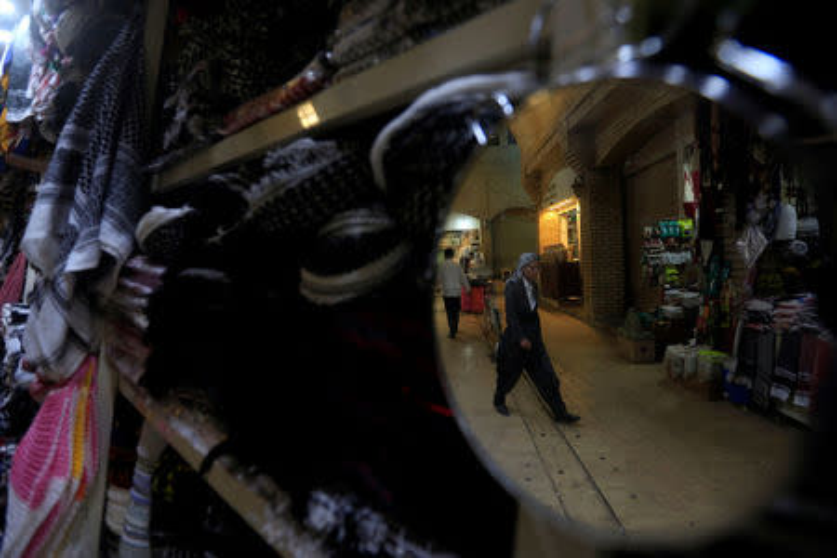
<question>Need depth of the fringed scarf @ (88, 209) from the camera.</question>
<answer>Around 69.0 cm</answer>
